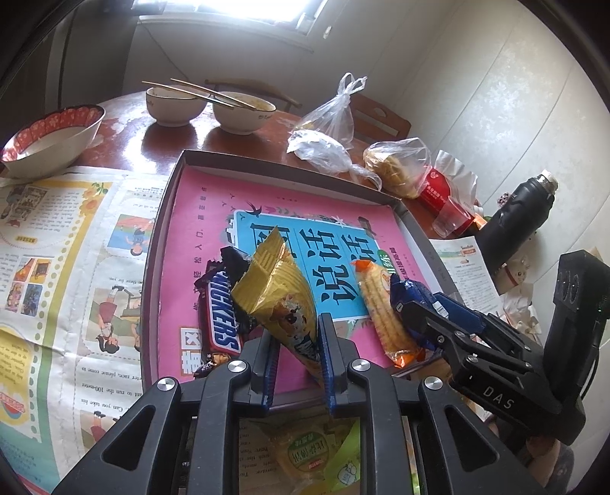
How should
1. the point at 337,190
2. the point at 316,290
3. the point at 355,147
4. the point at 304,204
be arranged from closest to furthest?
the point at 316,290 < the point at 304,204 < the point at 337,190 < the point at 355,147

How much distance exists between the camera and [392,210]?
0.322m

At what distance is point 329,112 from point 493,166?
80.3 cm

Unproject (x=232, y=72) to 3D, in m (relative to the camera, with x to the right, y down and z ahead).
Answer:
(-0.329, -0.917, 0.840)

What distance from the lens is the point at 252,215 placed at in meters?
0.217

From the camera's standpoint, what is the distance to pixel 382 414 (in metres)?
0.053

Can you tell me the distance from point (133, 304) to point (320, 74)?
1310 mm

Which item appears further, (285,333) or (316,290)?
(316,290)

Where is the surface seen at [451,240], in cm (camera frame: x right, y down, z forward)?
(30.8, -4.3, 40.9)

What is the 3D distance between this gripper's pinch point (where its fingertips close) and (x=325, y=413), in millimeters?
73

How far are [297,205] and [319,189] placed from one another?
4.4 cm

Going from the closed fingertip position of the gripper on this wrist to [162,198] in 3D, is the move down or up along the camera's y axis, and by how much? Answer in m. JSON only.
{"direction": "up", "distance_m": 0.080}

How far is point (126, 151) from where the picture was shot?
221 millimetres

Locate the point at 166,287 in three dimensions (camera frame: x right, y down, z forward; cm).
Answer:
(-8.9, 1.8, 13.8)

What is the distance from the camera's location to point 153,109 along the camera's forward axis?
252 millimetres

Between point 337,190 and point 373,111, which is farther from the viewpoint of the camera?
point 373,111

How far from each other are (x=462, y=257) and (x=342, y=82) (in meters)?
0.424

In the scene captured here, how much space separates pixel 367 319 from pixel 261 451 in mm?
135

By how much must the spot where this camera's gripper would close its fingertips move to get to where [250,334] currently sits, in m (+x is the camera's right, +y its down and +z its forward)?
(-0.029, 0.009, 0.002)

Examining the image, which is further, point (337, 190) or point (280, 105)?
point (280, 105)

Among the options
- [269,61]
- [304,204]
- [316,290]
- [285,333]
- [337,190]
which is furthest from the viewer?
[269,61]

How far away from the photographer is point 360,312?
0.195 meters

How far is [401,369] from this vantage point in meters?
0.154

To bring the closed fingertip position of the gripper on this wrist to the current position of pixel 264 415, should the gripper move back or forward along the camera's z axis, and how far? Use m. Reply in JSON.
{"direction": "back", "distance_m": 0.067}

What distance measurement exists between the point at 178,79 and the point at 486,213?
1.522 m

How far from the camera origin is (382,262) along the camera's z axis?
0.840 ft

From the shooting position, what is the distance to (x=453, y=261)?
374mm
